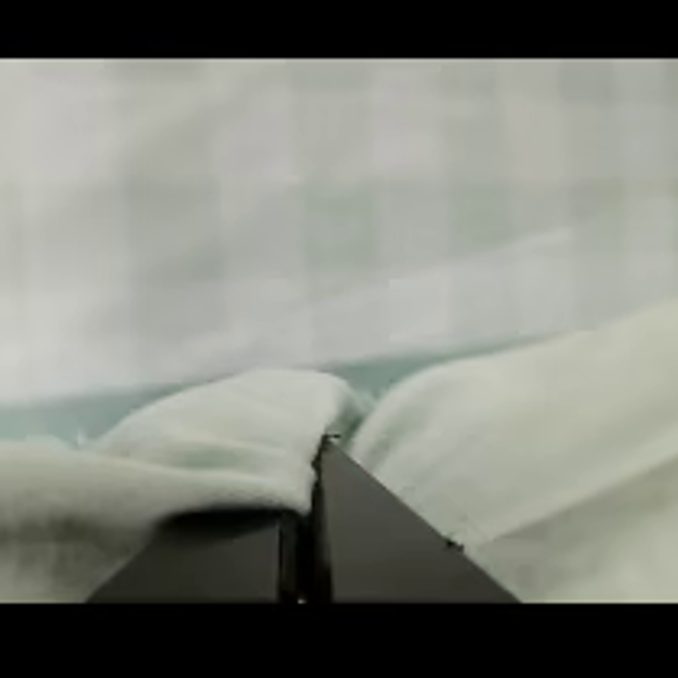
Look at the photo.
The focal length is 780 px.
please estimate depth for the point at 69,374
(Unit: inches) I'd estimate 12 inches.
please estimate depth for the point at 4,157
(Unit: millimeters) 286 millimeters, roughly.
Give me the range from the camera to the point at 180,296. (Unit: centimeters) I'd estimate 32 centimeters.
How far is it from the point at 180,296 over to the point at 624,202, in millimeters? ~257 millimeters
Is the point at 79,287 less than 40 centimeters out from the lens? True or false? true
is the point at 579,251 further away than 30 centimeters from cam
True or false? true
